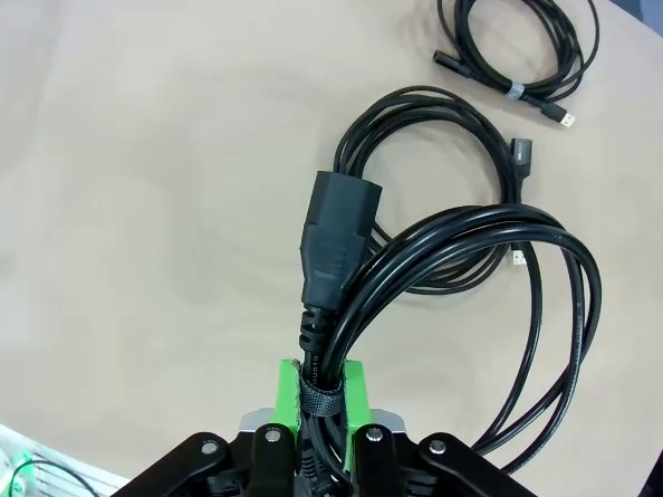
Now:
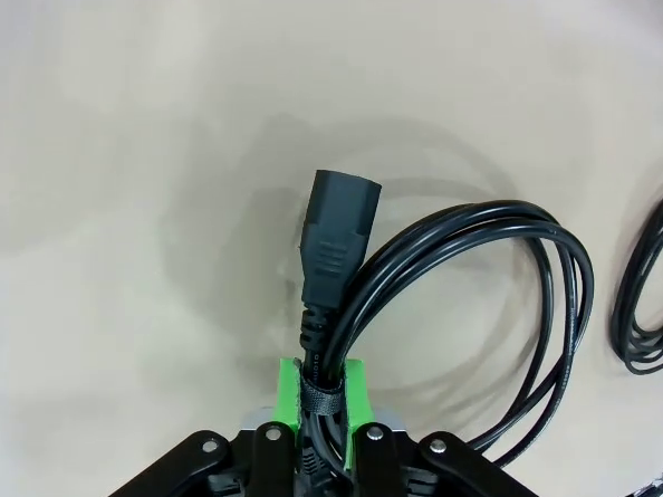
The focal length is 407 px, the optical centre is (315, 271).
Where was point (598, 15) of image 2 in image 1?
[252, 9]
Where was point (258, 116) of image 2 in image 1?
[76, 108]
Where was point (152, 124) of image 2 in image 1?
[44, 116]
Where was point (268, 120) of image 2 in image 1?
[80, 109]
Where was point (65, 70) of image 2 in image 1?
[20, 97]
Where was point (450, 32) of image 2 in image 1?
[151, 54]
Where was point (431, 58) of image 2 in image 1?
[142, 68]
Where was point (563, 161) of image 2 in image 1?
[228, 100]
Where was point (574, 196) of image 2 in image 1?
[243, 120]
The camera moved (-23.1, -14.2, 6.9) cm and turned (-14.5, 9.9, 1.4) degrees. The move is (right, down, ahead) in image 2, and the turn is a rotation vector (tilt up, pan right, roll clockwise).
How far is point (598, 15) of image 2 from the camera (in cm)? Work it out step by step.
Match in image 1: (252, 9)
Lens distortion: too large to triangulate
Depth by eye ≈ 13.1 cm
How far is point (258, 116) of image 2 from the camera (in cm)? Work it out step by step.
Match in image 1: (76, 108)
Lens distortion: too large to triangulate
Depth by eye ≈ 13.6 cm
